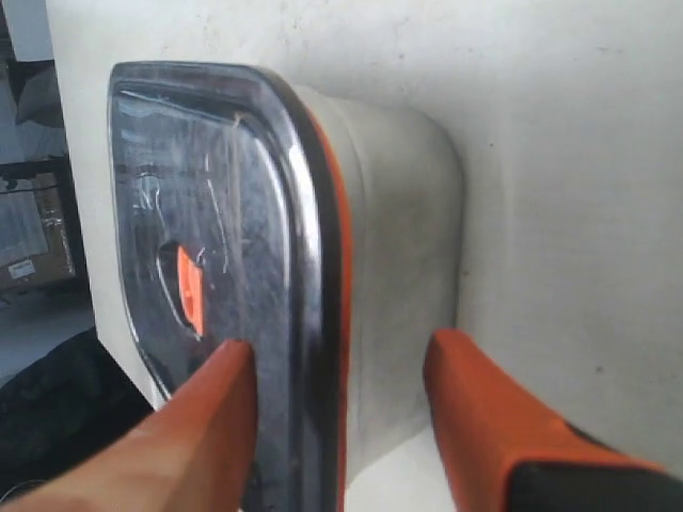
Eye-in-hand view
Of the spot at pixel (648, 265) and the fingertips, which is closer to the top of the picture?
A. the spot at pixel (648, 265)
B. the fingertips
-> A.
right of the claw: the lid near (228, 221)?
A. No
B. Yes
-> A.
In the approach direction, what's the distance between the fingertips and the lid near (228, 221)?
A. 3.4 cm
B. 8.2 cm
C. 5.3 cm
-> C.
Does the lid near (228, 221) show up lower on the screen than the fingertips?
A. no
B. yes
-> A.
